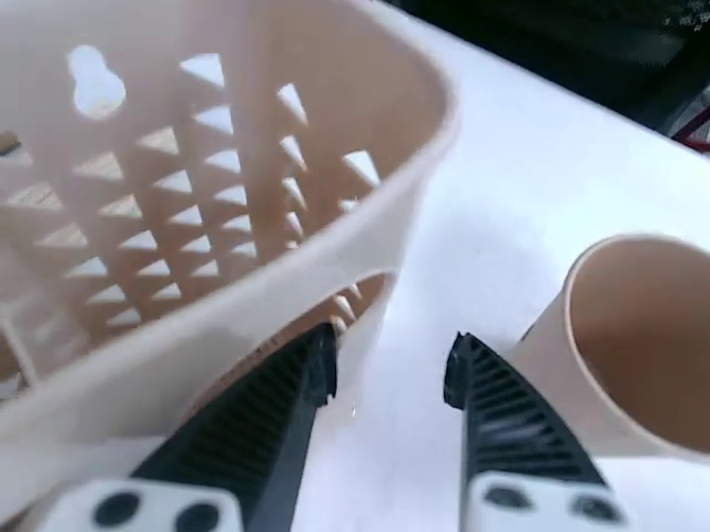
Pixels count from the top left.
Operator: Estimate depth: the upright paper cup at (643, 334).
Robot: 8 inches
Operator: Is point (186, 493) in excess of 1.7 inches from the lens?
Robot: yes
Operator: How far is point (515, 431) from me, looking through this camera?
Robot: 4 inches
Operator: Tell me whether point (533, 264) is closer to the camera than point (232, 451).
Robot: no
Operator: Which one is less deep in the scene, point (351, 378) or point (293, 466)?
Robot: point (293, 466)
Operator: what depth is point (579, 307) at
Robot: 8 inches
